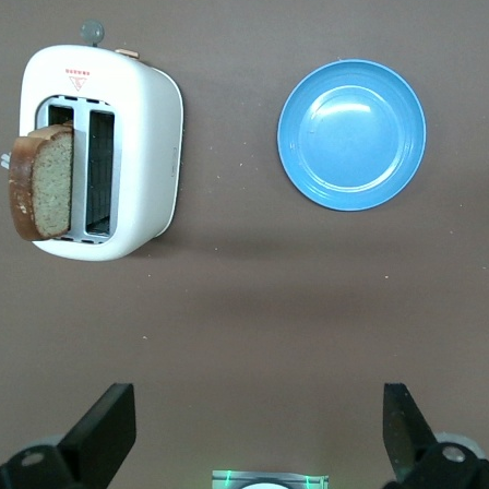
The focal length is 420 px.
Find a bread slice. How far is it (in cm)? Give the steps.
Pixel: (42, 154)
Endpoints: (40, 129), (40, 239)
Apparent size = 239 - 129 = 110 px
Real size ≈ 10.2 cm
Depth = focal length · real size / apparent size = 420 · 10.2 / 110 = 38.9 cm
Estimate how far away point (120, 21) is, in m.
0.552
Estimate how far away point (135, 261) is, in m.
0.624
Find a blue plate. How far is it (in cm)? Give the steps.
Pixel: (353, 130)
Endpoints: (352, 60), (352, 210)
Apparent size = 210 - 60 = 150 px
Real size ≈ 19.7 cm
Depth = focal length · real size / apparent size = 420 · 19.7 / 150 = 55.2 cm
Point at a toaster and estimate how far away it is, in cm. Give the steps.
Pixel: (122, 103)
Endpoints: (101, 48), (101, 260)
Apparent size = 260 - 48 = 212 px
Real size ≈ 21.7 cm
Depth = focal length · real size / apparent size = 420 · 21.7 / 212 = 43.0 cm
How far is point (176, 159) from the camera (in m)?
0.564
